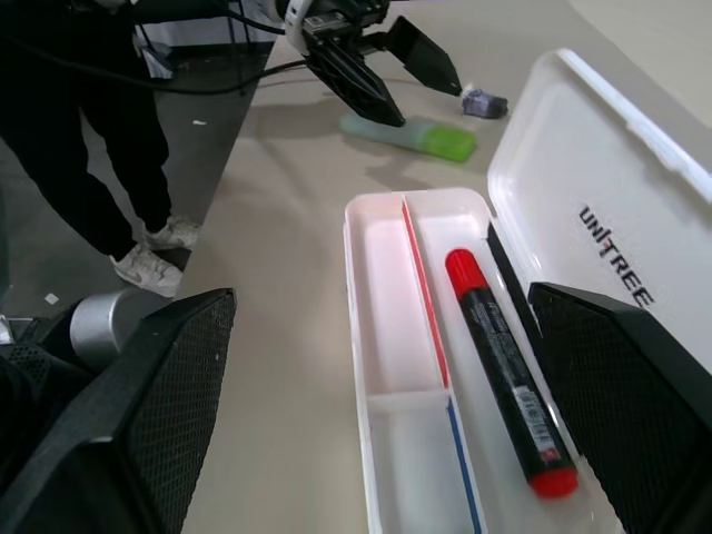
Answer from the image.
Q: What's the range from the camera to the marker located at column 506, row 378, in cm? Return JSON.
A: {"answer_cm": 16.5}
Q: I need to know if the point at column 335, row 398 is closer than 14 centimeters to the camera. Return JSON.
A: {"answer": false}
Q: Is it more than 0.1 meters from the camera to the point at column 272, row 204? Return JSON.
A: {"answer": true}
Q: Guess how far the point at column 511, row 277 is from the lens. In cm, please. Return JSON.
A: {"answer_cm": 20.4}
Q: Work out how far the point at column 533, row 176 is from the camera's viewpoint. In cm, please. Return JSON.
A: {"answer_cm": 20.1}
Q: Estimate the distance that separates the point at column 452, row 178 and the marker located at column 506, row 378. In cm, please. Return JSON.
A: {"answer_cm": 14.2}
